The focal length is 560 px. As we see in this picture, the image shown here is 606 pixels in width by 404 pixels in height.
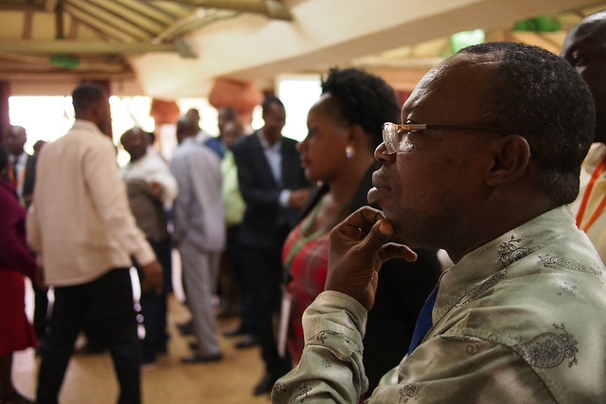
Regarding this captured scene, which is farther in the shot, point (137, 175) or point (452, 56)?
point (137, 175)

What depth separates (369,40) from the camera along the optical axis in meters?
4.16

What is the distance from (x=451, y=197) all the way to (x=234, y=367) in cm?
327

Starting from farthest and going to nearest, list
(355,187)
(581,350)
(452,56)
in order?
(355,187), (452,56), (581,350)

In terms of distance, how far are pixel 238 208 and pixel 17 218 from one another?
1905mm

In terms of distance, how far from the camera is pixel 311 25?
457cm

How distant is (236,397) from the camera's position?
11.0 ft

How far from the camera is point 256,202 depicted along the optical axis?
368 centimetres

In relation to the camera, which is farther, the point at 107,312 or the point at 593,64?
the point at 107,312

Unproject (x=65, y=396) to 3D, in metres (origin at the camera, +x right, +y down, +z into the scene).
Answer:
(-1.46, 1.20, 3.46)

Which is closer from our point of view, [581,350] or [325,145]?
[581,350]

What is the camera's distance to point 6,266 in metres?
2.98

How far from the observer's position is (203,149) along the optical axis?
4.11 metres

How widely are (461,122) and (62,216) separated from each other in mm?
2249

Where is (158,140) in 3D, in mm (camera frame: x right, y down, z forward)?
(-2423, -1033, 9422)

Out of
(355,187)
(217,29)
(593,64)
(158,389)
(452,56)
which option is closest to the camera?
(452,56)

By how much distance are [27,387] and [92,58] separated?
7.32 meters

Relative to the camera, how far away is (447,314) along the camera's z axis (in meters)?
0.85

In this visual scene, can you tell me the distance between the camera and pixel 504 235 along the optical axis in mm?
833

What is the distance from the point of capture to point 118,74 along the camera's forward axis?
33.4 ft

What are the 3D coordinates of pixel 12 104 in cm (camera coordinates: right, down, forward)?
(-495, -166, 958)

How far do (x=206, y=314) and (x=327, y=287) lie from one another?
308cm

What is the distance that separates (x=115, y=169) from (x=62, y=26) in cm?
748
